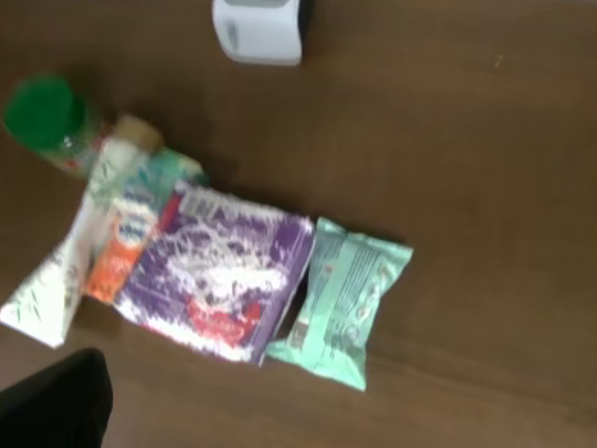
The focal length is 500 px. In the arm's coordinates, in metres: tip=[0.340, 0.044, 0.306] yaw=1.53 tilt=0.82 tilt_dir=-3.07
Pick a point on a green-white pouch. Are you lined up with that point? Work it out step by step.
Green-white pouch: pixel (359, 263)
Where the gripper would land if lowered straight down: (401, 394)
Offset right in the picture ≈ -0.030 m
Offset up in the picture ≈ 0.096 m
Picture right, in the arm's axes = (cos(yaw), sin(yaw)) = (cos(1.53), sin(1.53)) = (0.041, 0.999)
Picture up, in the arm's axes = (-sin(yaw), cos(yaw)) = (-0.999, 0.041)
Move = offset right · picture right + offset up · picture up = -0.030 · (0.041, 0.999) + 0.096 · (-0.999, 0.041) = (-0.097, -0.026) m
New position = tip + move = (0.340, 0.044) + (-0.097, -0.026) = (0.243, 0.018) m
Length of the move = √((-0.097)² + (-0.026)²) = 0.100 m
Lined up (within 0.02 m)? 0.100 ≥ 0.02, so no
